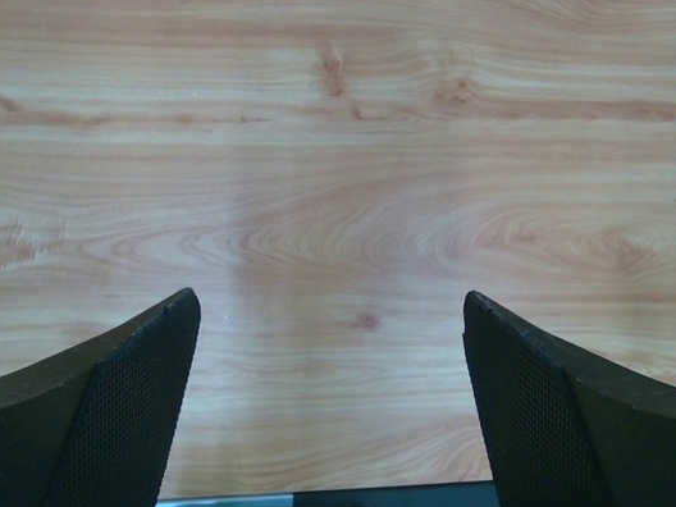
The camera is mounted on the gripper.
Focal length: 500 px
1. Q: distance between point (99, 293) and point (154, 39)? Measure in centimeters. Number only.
17
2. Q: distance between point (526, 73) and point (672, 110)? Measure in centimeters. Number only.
12
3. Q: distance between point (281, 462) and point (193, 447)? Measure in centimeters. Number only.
6
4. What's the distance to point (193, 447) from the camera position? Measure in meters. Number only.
0.33
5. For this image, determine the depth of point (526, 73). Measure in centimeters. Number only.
35
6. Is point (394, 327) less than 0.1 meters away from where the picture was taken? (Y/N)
N.
